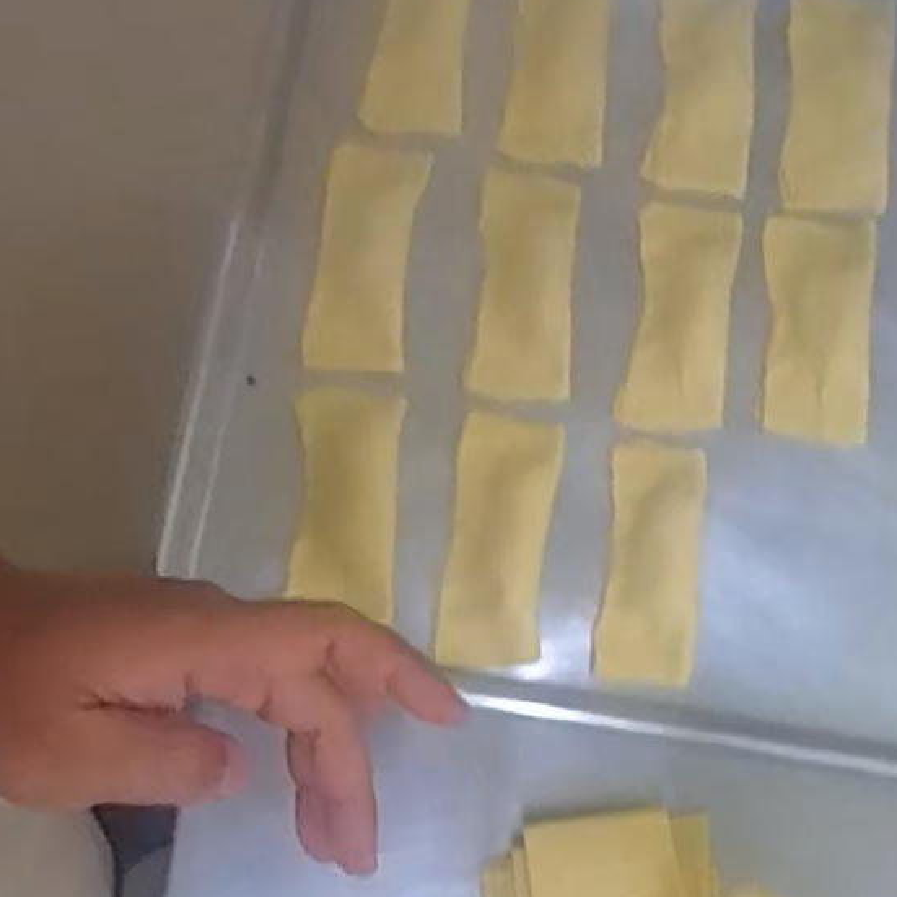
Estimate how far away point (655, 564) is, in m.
0.514
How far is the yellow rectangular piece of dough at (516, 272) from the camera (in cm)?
53.8
